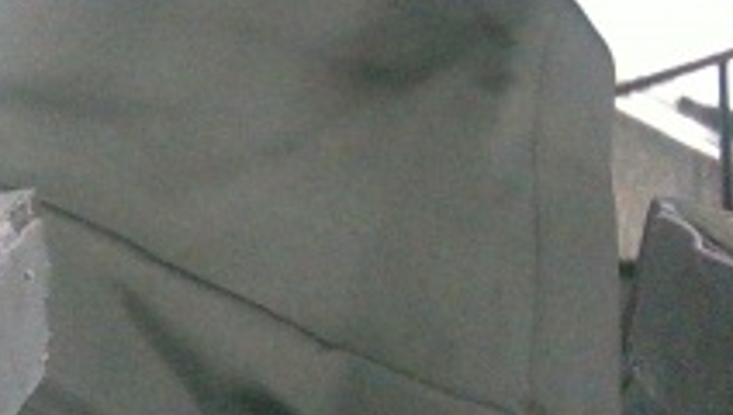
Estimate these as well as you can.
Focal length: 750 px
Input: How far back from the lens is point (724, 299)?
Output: About 8.5cm from the camera.
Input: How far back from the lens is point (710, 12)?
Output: About 130.2cm from the camera.
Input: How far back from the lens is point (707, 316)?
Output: About 8.7cm from the camera.
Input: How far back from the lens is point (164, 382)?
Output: About 13.2cm from the camera.
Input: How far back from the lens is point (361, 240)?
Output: About 15.9cm from the camera.
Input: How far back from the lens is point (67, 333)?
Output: About 12.0cm from the camera.
